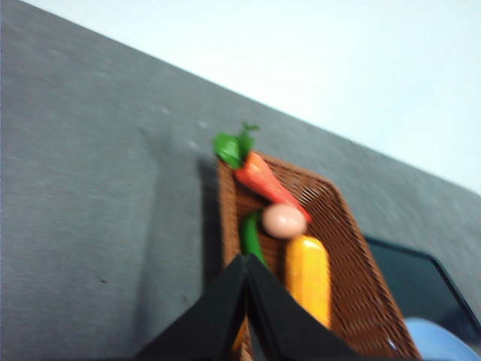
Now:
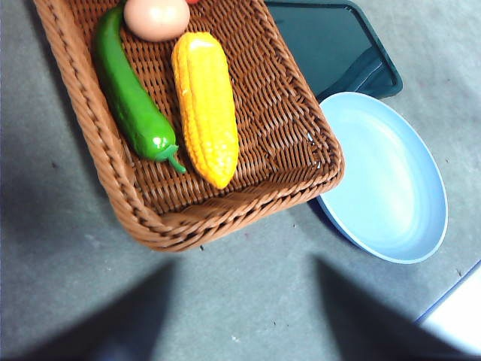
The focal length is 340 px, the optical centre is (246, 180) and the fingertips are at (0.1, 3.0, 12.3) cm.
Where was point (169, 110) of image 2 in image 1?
[279, 283]
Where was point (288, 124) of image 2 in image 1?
[373, 328]
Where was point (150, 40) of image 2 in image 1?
[273, 237]
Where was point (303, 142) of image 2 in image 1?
[385, 349]
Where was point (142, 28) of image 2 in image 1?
[270, 227]
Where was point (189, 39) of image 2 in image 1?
[303, 240]
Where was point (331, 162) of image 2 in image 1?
out of view
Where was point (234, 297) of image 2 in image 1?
out of view
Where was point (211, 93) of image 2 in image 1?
[315, 279]
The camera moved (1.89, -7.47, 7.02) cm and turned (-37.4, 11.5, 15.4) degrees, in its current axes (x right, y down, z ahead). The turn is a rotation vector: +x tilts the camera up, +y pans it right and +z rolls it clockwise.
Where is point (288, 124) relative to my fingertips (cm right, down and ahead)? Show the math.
Match in image 1: (373, 328)
Lens distortion: small
With the camera's turn undone = (373, 328) rotated by (37.4, -11.5, -15.4) degrees = (298, 69)
Shift in y = 69 − 124 = -55 px
Pixels from centre = 69 − 180 = -111 px
Depth = (focal length × move down − pixels from centre × move ahead) / shift = (340 × (-7.47) − (-111) × 7.02) / (-55) = (-2539.8 − (-779.22)) / (-55) = -1760.58 / (-55) = 32.0 cm
Right of the camera = (x − centre x) × depth / focal length = (288 − 246) × 32.0 / 340 = 4.0 cm
Down from the camera = (y − centre y) × depth / focal length = (124 − 180) × 32.0 / 340 = -5.3 cm
From the fingertips = (right, down, depth) − fingertips = (4.0, -5.3, 32.0) − (0.1, 3.0, 12.3) = (3.9, -8.3, 19.7) cm
Between the fingers? no
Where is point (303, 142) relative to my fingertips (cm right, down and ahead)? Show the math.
Match in image 1: (385, 349)
Lens distortion: small
With the camera's turn undone = (385, 349) rotated by (37.4, -11.5, -15.4) degrees = (310, 84)
Shift in y = 84 − 142 = -58 px
Pixels from centre = 84 − 180 = -96 px
Depth = (focal length × move down − pixels from centre × move ahead) / shift = (340 × (-7.47) − (-96) × 7.02) / (-58) = (-2539.8 − (-673.92)) / (-58) = -1865.88 / (-58) = 32.2 cm
Right of the camera = (x − centre x) × depth / focal length = (303 − 246) × 32.2 / 340 = 5.4 cm
Down from the camera = (y − centre y) × depth / focal length = (142 − 180) × 32.2 / 340 = -3.6 cm
From the fingertips = (right, down, depth) − fingertips = (5.4, -3.6, 32.2) − (0.1, 3.0, 12.3) = (5.3, -6.6, 19.9) cm
Between the fingers? no
